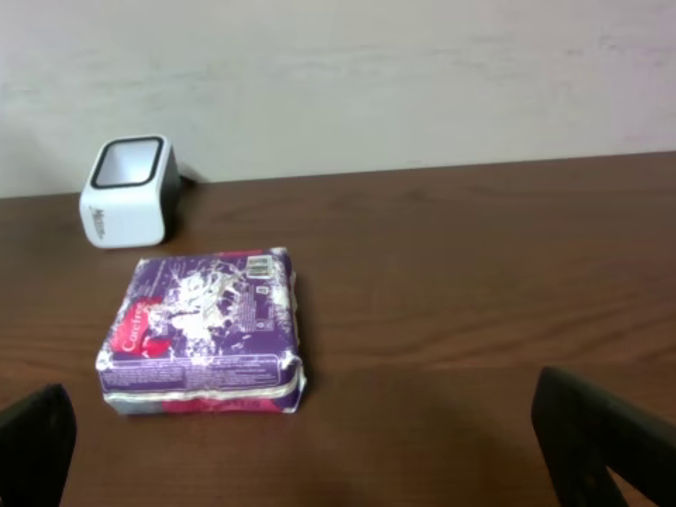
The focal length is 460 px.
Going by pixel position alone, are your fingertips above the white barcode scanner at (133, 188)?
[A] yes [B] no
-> B
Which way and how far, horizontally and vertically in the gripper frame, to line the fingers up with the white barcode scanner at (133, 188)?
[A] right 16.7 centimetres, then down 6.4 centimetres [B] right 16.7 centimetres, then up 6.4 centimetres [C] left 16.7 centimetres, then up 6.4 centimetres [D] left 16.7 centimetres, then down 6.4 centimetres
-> D
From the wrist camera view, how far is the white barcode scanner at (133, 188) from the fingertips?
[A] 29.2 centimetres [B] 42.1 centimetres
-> B
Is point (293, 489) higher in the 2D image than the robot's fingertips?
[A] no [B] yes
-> A
